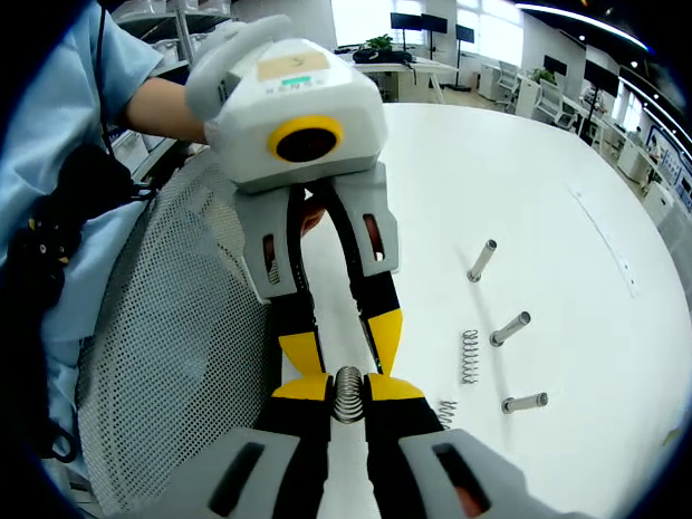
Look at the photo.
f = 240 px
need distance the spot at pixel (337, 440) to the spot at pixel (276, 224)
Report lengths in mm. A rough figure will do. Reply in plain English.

Roughly 185 mm.

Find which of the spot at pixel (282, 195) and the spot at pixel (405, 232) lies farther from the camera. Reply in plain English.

The spot at pixel (405, 232), it's more distant.

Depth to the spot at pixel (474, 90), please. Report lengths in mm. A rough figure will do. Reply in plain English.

Looks like 3143 mm.

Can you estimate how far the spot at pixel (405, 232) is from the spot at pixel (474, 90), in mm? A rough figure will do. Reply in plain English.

It's about 4912 mm.

